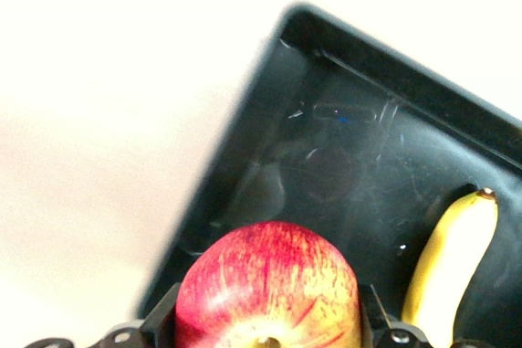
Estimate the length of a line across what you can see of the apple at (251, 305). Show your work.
True span ≈ 6.6 cm
Edge pixels: (176, 305), (359, 305)
Span in pixels = 359 - 176 = 183 px
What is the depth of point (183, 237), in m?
0.247
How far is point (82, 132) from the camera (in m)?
0.340
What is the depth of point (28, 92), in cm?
34.1
